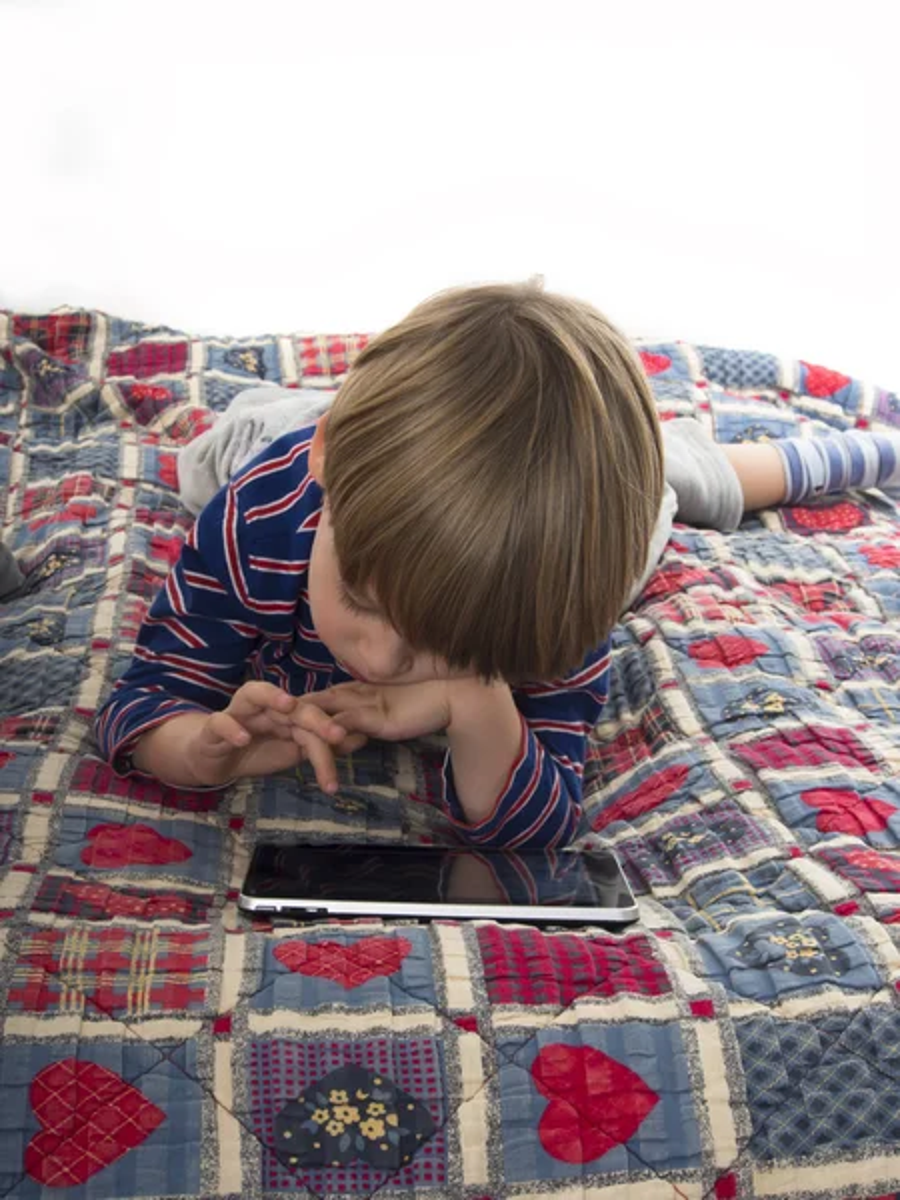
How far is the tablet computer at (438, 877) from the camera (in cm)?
90.9
